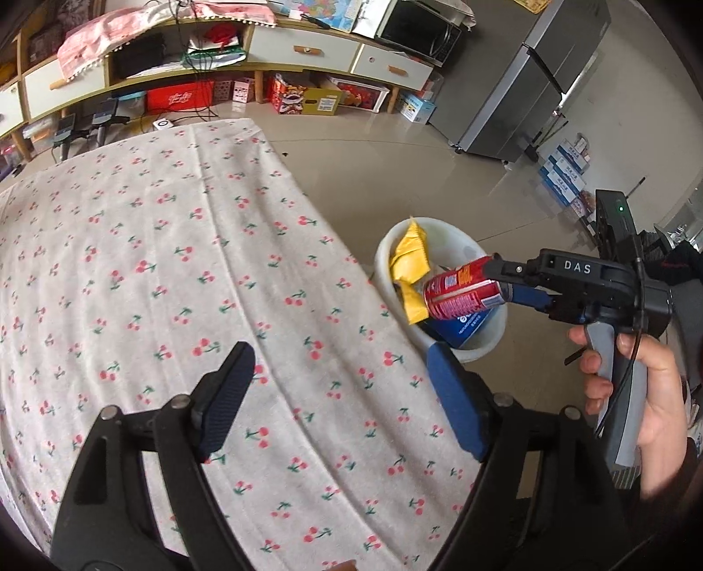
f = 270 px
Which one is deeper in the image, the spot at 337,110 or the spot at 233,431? spot at 337,110
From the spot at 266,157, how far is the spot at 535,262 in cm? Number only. 30.5
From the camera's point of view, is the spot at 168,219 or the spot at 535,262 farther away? spot at 168,219
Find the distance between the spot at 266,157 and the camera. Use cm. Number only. 29.9
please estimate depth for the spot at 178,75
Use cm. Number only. 63.4
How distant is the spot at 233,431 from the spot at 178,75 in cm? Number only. 108.4
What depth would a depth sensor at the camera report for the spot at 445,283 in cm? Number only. 24.8
